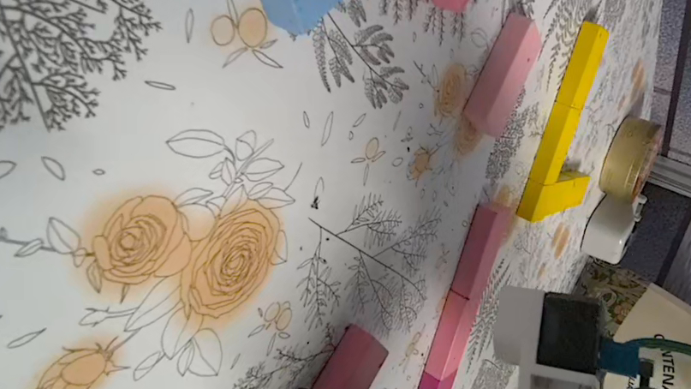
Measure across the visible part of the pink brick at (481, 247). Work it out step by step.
True span: about 6.0 cm
Edges: (464, 295), (496, 207)
Span in the image = sqrt((496 - 464)^2 + (295 - 207)^2) = 94 px
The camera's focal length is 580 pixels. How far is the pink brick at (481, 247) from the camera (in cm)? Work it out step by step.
Depth = focal length * true span / span in the image = 580 * 6.0 / 94 = 37.0 cm
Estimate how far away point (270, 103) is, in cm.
19.1
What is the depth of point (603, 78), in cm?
54.9
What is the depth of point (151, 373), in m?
0.187
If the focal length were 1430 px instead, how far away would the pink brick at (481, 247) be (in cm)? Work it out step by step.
Depth = focal length * true span / span in the image = 1430 * 6.0 / 94 = 91.3 cm
